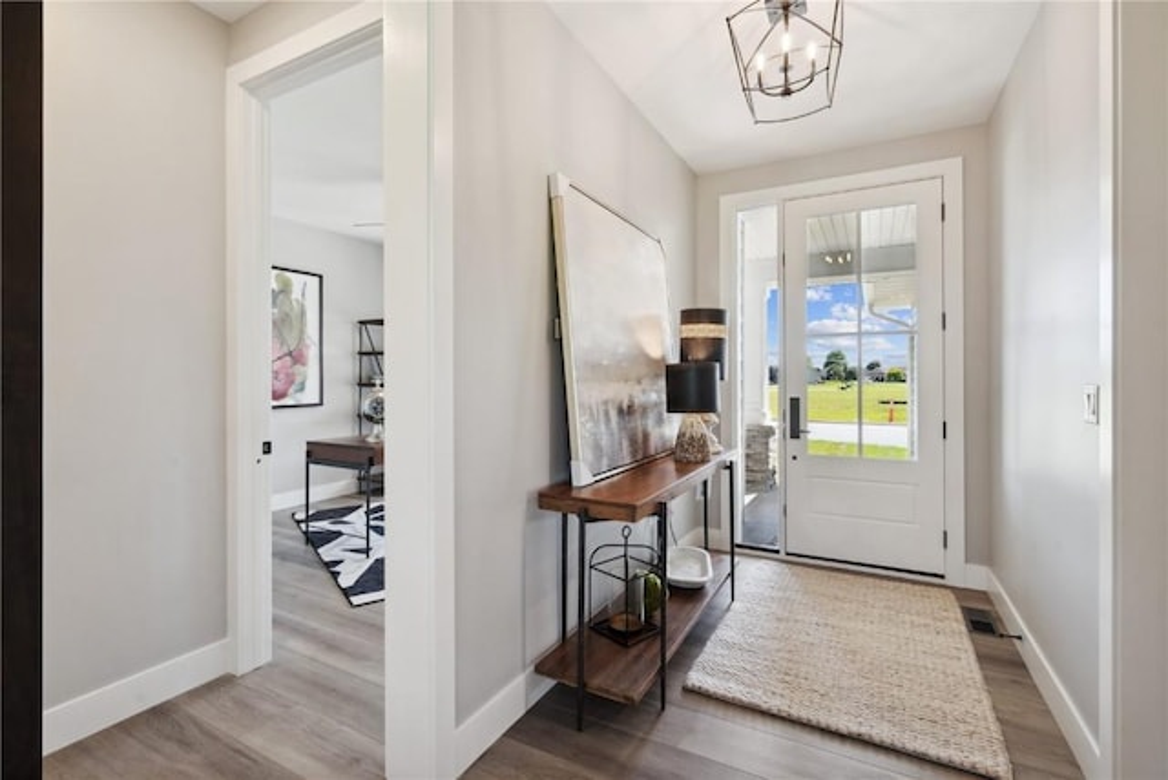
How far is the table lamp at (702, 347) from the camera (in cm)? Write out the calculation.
Endpoints: (723, 308), (720, 379)
Real size: about 37.0 cm
Apparent size = sqrt((723 - 720)^2 + (379 - 308)^2) = 71 px
Focal length: about 540 px
Depth = focal length * real size / apparent size = 540 * 37.0 / 71 = 281.4 cm
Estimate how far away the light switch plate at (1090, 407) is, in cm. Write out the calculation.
Endpoints: (1091, 384), (1091, 424)
Real size: about 11.8 cm
Apparent size = 424 - 384 = 40 px
Depth = focal length * real size / apparent size = 540 * 11.8 / 40 = 159.3 cm
